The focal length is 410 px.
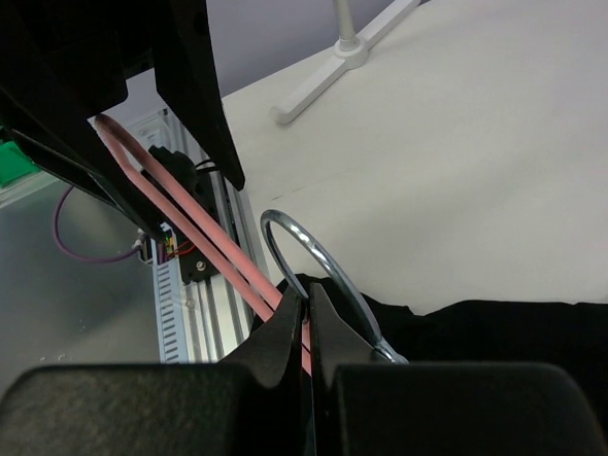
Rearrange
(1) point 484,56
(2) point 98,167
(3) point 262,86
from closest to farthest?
(2) point 98,167, (1) point 484,56, (3) point 262,86

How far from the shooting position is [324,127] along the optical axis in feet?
2.134

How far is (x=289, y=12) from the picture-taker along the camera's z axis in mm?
721

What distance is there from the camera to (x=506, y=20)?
2.126ft

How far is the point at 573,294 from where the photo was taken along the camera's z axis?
0.416 meters

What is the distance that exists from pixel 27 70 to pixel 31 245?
0.707m

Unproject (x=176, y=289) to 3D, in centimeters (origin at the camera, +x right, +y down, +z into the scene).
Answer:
(-18.1, 8.8, 57.5)

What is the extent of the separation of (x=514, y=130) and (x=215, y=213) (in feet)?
1.429

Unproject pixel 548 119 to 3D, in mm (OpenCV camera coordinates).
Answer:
(327, -144, 532)

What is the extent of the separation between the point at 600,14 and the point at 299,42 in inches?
19.01

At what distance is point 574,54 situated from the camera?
1.878 feet

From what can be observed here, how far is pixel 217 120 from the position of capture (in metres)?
0.199

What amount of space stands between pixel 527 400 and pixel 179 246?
0.596 metres

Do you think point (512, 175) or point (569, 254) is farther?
point (512, 175)

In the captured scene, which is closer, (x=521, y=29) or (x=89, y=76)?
(x=89, y=76)

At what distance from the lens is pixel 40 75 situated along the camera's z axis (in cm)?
14.6

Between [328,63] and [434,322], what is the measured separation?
481 mm

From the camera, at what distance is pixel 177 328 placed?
54.0 cm

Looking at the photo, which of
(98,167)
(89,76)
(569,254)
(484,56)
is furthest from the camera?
(484,56)

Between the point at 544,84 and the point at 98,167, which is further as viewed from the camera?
the point at 544,84

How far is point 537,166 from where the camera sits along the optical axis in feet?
1.649

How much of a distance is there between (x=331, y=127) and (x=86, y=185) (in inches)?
19.39

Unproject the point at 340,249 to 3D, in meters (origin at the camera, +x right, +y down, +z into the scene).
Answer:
(0.048, 0.029, 0.528)
